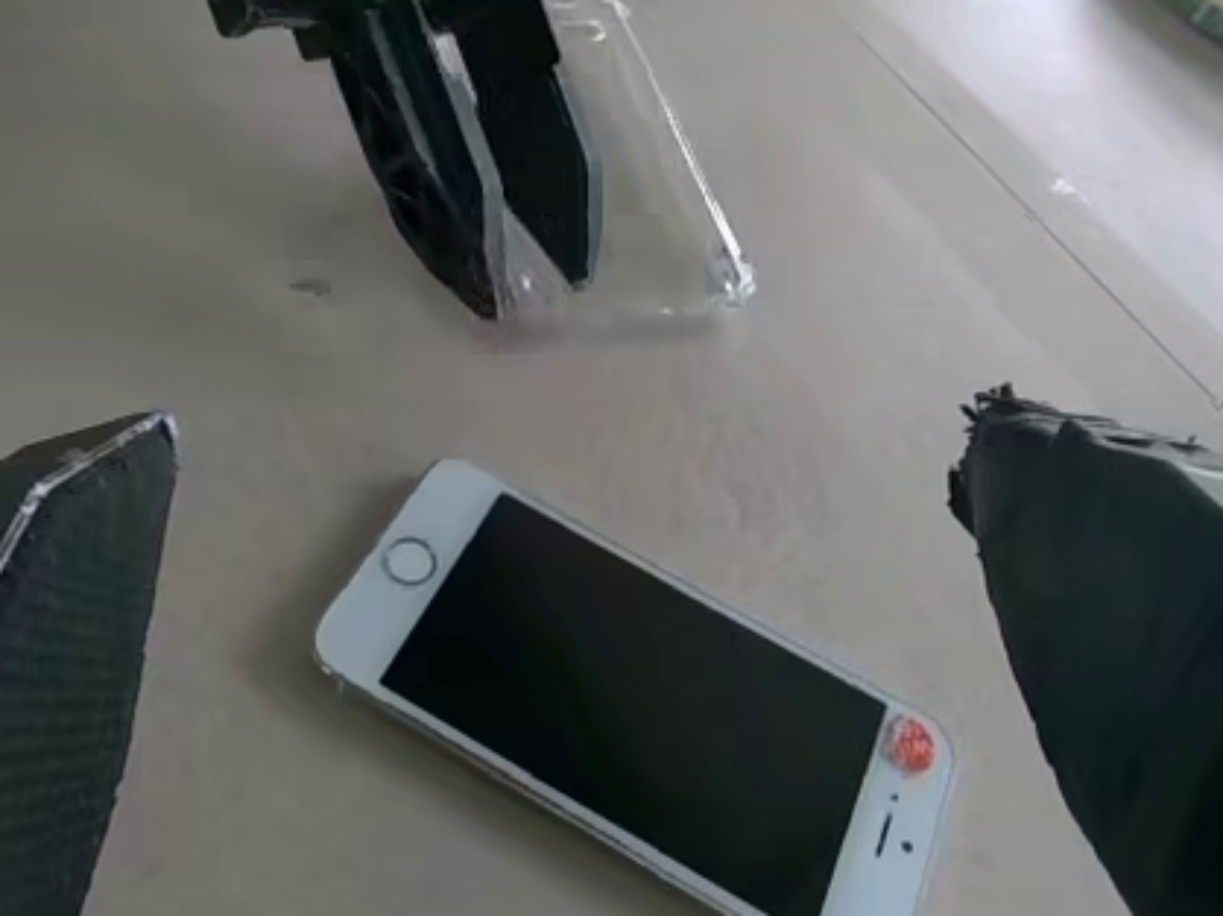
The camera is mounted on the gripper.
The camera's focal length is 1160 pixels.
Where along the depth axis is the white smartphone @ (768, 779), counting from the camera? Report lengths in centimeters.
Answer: 21.4 cm
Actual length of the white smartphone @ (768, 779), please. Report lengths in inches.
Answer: 4.6 in
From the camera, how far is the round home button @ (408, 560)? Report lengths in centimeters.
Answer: 23.1 cm
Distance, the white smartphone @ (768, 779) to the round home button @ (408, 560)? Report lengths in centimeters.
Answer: 8.0 cm
